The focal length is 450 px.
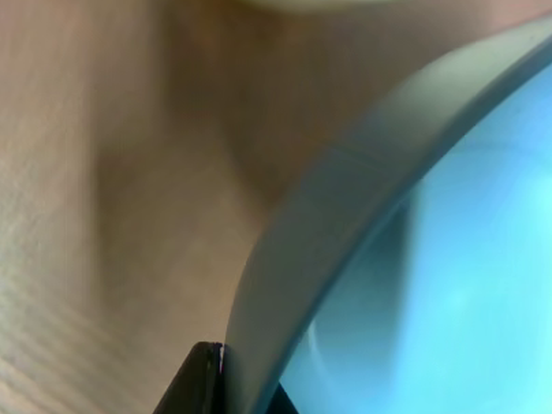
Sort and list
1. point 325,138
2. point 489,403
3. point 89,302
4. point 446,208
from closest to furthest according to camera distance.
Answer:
point 446,208, point 489,403, point 89,302, point 325,138

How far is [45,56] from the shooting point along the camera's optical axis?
173mm

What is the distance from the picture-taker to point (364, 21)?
0.839 ft

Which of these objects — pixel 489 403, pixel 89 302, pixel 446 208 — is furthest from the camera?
pixel 89 302

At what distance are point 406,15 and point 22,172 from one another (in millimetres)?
228

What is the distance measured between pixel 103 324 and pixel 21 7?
0.457 feet

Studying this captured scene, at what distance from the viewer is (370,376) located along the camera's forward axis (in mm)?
142

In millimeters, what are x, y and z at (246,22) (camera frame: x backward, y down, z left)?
(-220, -91, 15)

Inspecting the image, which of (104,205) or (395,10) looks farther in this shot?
(395,10)

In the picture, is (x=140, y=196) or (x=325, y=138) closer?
(x=140, y=196)

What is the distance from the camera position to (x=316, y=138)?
24.4cm

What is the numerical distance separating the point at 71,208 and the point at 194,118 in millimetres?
71

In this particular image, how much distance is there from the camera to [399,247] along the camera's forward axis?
14.0 cm

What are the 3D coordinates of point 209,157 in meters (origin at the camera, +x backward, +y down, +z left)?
(-0.214, -0.024, 0.033)

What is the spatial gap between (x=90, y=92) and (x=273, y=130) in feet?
0.303

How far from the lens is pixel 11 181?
169 millimetres

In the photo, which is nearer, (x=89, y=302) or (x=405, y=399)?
(x=405, y=399)

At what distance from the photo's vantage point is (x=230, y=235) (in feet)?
0.727

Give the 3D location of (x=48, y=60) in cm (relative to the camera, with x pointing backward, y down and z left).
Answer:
(-17.4, -6.1, 9.5)

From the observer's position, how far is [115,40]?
0.187 metres

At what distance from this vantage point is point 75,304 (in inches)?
7.29

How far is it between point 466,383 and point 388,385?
33 mm

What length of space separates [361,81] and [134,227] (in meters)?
0.150
